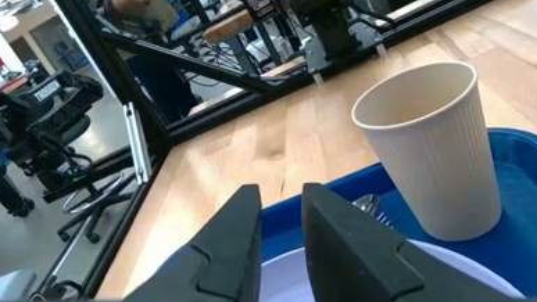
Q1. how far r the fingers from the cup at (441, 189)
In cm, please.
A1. Estimated at 21.3 cm.

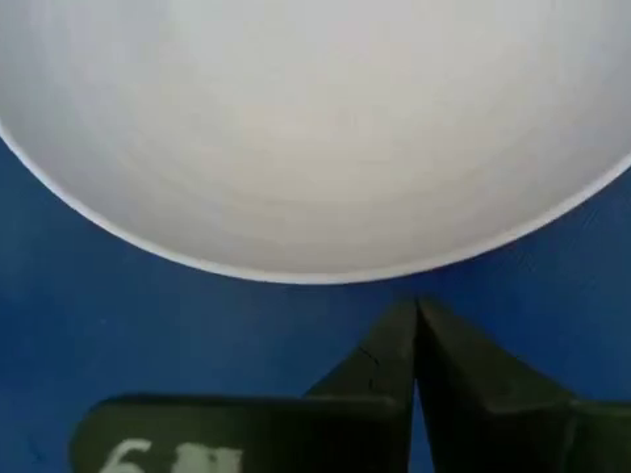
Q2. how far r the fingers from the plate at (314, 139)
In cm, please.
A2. Estimated at 7.3 cm.

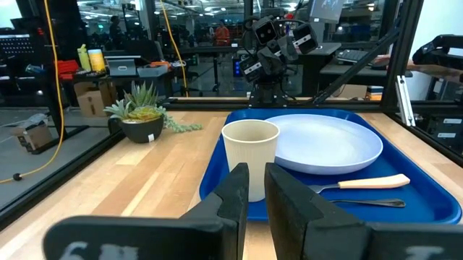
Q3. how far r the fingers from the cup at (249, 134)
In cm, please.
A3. Estimated at 25.5 cm.

